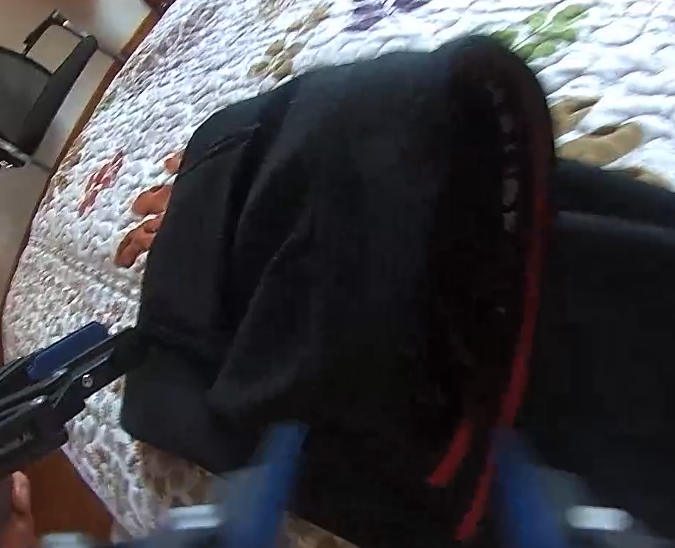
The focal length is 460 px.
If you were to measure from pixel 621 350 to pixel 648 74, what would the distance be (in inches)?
6.04

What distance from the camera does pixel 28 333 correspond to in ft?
1.43

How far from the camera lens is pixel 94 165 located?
0.47 m

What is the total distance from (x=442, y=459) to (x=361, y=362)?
0.130ft

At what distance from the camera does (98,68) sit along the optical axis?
169.0cm

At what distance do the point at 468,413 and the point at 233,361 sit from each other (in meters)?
0.09

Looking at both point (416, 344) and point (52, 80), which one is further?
point (52, 80)

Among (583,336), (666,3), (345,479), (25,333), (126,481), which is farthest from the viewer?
(25,333)

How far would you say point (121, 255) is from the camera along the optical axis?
344 mm

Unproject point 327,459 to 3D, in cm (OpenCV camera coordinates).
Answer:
(-0.4, 6.3, 14.6)

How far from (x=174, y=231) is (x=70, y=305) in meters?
0.25

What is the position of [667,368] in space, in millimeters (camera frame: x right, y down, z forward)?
(97, 26, 105)

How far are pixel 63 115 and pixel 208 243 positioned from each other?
2.01 metres

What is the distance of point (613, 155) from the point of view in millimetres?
169

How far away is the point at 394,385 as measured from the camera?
13.4 centimetres

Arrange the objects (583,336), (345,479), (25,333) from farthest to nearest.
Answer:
(25,333)
(345,479)
(583,336)

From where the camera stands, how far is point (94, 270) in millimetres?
372

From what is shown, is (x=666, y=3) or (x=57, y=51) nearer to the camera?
(x=666, y=3)

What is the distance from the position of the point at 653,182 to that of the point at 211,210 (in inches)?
7.58

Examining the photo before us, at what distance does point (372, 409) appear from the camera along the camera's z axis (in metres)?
0.14

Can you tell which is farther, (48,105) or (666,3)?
(48,105)

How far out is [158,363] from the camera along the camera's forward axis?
20.7 cm

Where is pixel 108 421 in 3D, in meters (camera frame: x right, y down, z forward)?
(-0.169, 0.100, 0.285)
